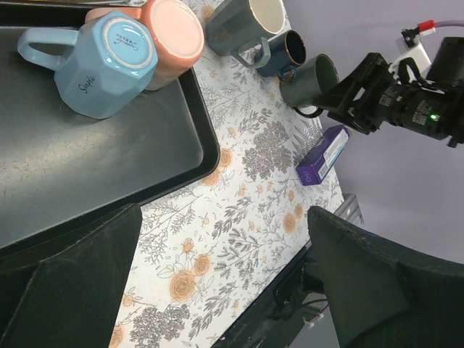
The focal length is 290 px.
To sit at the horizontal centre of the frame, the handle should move right.
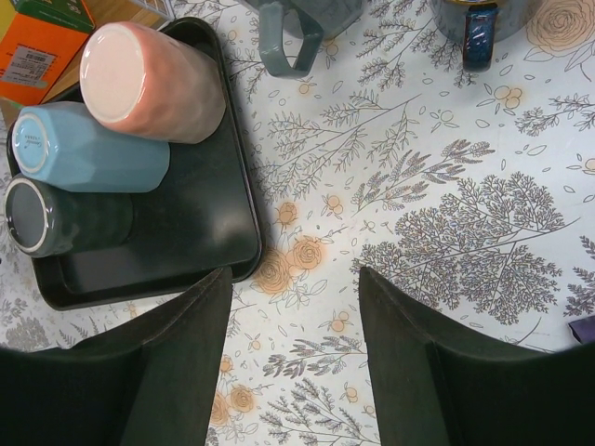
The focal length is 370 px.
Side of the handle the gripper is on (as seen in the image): left
